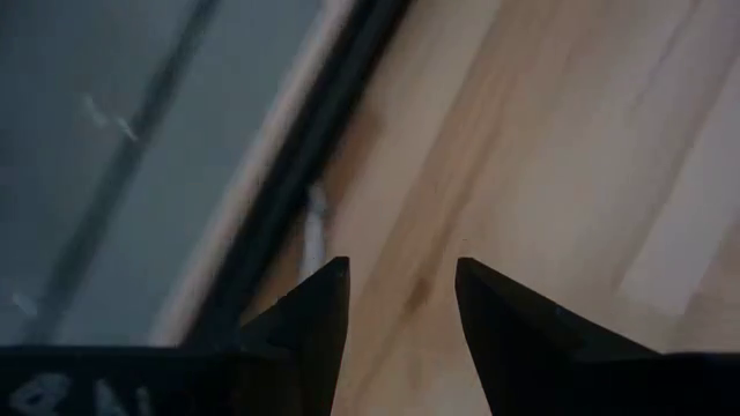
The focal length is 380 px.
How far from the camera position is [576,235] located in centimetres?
14.7

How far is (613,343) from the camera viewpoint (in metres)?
0.060

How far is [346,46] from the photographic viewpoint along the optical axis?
0.520 feet

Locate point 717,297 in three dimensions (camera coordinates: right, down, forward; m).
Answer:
(0.124, 0.031, 0.133)

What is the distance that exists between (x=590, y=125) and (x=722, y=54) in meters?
0.052

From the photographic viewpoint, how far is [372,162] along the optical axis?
0.557 ft

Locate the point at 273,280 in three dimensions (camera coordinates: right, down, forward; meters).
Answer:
(-0.046, 0.032, 0.173)

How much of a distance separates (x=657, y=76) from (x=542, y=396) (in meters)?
0.144

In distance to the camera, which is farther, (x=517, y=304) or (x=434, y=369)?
(x=434, y=369)

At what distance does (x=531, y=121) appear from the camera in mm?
156

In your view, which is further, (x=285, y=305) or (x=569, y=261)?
(x=569, y=261)

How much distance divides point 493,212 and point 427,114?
5.1cm

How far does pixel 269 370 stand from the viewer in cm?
4.2

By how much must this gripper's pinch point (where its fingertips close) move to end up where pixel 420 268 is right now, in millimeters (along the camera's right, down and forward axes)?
(10, 5, 50)

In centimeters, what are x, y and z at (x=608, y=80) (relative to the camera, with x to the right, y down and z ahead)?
(9.6, -5.3, 15.0)

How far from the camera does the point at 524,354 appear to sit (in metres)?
0.070

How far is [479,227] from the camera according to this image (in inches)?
6.13

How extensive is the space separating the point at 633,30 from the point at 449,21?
7.4 cm

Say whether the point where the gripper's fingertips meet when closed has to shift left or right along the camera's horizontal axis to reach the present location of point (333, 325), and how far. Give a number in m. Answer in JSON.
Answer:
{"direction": "left", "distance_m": 0.018}

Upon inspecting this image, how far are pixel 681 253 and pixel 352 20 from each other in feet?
0.523

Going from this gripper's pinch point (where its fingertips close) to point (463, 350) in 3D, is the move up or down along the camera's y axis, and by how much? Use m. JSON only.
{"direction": "down", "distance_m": 0.038}

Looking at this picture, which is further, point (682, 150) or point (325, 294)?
point (682, 150)

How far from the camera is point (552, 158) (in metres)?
0.152

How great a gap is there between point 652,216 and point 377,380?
0.127 meters

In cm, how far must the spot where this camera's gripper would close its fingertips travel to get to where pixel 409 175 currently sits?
6.6
